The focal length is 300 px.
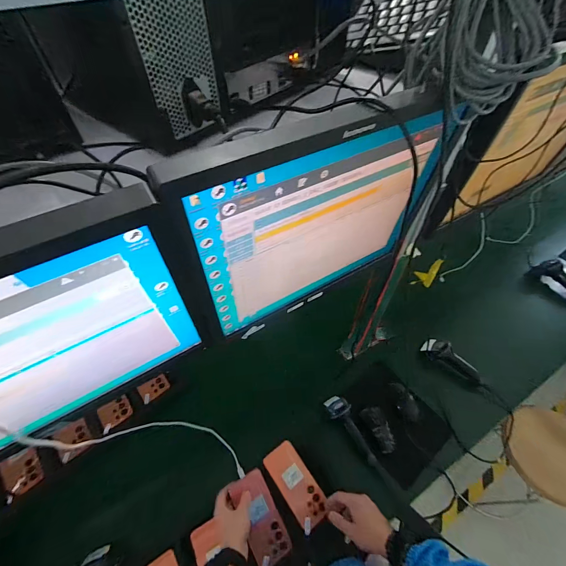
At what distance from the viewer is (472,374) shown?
0.812 m

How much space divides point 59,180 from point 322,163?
0.256 metres

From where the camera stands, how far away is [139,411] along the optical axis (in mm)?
825

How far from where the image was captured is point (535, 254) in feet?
3.520

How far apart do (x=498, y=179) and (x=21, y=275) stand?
74.7 cm

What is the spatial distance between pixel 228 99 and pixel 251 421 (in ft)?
2.450

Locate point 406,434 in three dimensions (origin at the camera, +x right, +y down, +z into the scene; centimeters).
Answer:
(31.1, 38.0, 74.8)

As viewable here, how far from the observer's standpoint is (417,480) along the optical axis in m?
0.691

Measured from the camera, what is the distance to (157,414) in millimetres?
836

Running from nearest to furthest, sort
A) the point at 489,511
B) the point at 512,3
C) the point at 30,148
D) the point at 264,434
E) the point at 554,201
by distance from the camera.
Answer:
1. the point at 512,3
2. the point at 30,148
3. the point at 264,434
4. the point at 554,201
5. the point at 489,511

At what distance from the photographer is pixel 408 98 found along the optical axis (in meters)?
0.292

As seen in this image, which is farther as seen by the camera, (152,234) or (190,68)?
(190,68)

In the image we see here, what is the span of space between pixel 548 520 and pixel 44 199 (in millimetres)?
1679

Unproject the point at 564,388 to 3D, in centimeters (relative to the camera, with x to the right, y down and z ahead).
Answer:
(129.2, 48.4, 137.1)

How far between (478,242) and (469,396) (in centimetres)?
45.3

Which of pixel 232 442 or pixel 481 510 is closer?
pixel 232 442

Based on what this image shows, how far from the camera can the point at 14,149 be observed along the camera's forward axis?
1.020 feet

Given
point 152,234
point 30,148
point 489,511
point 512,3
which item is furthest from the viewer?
point 489,511

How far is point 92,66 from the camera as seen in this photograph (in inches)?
14.01

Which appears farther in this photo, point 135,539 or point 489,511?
point 489,511

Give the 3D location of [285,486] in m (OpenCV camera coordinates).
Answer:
(0.005, 0.460, 0.674)

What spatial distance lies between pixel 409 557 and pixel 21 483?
852mm

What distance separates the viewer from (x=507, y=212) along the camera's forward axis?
41.95 inches
